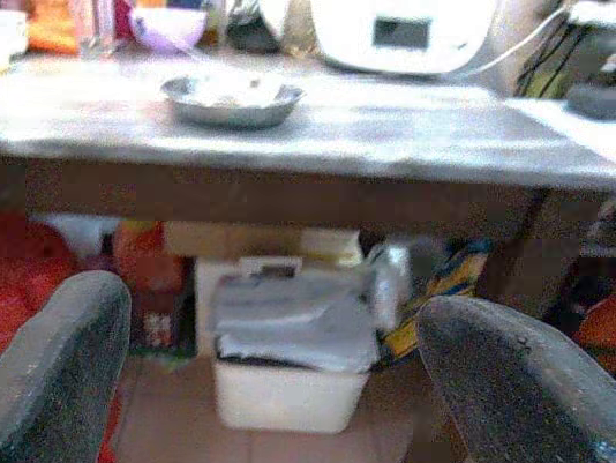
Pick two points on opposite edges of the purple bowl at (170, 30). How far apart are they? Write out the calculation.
True size ≈ 12.5 cm
Edges: (133, 30), (203, 30)
Size in the image = 203 − 133 = 70 px
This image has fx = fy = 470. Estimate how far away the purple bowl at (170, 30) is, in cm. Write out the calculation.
Distance from the camera = focal length × true size ÷ size in the image = 470 × 12.5 ÷ 70 = 83.9 cm
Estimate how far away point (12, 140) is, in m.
0.43
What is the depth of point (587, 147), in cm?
49.2
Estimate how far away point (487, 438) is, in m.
0.08
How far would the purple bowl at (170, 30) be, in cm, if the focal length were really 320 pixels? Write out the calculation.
Distance from the camera = focal length × true size ÷ size in the image = 320 × 12.5 ÷ 70 = 57.1 cm
